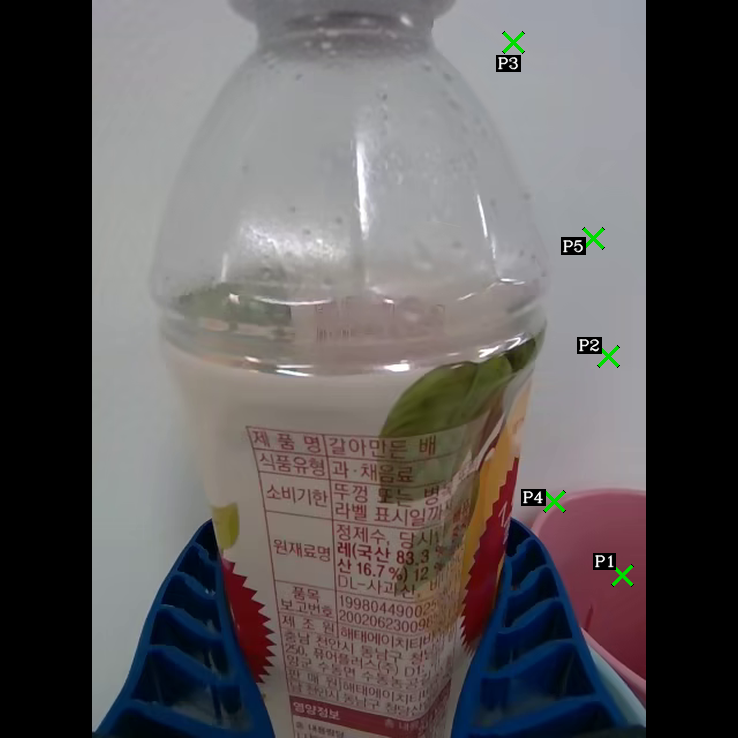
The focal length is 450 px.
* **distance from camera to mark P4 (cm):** 29.7
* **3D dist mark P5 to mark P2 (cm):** 7.8
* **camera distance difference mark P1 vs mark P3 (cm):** 11.9
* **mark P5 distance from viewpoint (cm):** 24.8
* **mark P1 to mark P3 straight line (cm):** 33.4
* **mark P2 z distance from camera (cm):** 28.3
